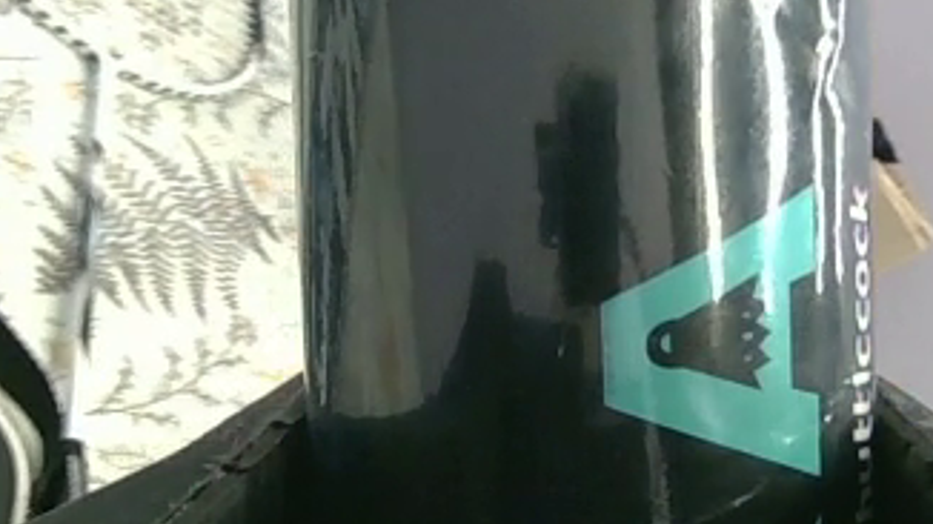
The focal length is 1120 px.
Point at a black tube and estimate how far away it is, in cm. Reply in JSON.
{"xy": [588, 115], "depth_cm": 9.9}
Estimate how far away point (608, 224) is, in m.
0.099
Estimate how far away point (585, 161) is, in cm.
9.9
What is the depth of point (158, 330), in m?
0.478
